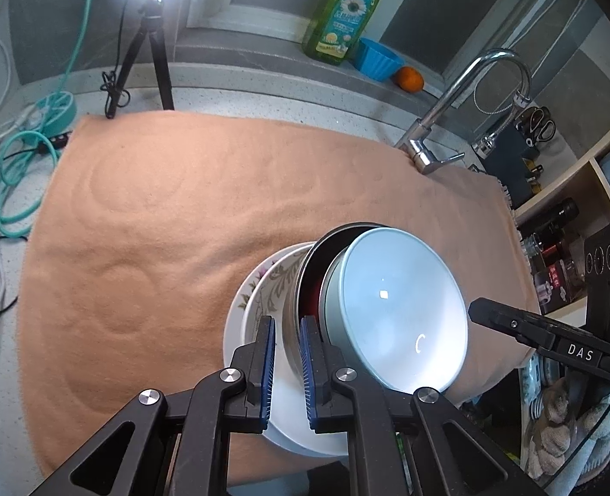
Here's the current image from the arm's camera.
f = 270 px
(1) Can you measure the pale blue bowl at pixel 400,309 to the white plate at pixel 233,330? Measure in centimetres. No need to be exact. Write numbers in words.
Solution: twelve centimetres
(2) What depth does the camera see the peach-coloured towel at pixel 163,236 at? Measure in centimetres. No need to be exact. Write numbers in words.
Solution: twenty-three centimetres
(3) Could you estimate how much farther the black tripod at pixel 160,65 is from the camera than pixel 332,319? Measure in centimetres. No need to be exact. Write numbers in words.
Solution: twelve centimetres
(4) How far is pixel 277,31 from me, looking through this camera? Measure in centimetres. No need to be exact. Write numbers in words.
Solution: forty-two centimetres
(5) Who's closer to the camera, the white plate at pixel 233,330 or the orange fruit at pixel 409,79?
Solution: the white plate
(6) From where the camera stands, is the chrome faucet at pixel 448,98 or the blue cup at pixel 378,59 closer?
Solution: the chrome faucet
